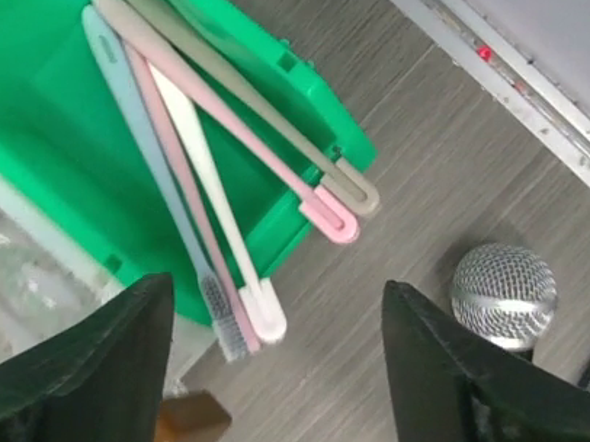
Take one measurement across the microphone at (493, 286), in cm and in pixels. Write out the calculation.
Actual size ≈ 5.1 cm
Edge pixels: (455, 266), (552, 318)
Apparent size = √((552 − 455)² + (318 − 266)²) = 110 px
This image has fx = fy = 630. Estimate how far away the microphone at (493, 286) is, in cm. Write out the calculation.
Depth = focal length × actual size / apparent size = 630 × 5.1 / 110 = 29.2 cm
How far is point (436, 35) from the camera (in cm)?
34.2
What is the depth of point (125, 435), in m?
0.110
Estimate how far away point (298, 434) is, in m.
0.349
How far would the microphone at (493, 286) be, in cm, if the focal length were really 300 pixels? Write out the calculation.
Depth = focal length × actual size / apparent size = 300 × 5.1 / 110 = 13.9 cm
